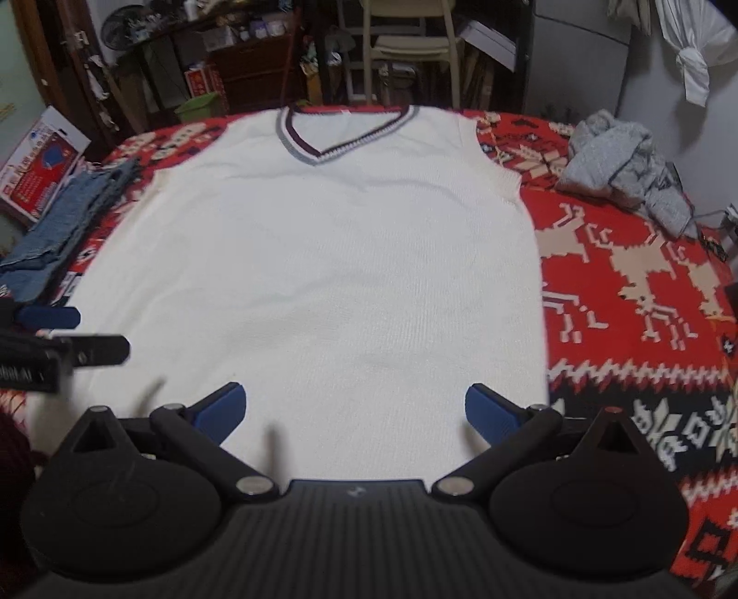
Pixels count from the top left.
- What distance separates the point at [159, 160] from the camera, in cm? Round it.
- Somewhere near 44 cm.
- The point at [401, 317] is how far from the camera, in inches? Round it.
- 8 in.
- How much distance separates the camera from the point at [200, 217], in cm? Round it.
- 31 cm or so.
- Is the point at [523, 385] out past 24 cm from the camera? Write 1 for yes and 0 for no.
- 0
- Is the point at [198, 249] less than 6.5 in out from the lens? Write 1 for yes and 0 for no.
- 0
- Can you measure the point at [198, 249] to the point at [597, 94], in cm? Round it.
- ~177 cm
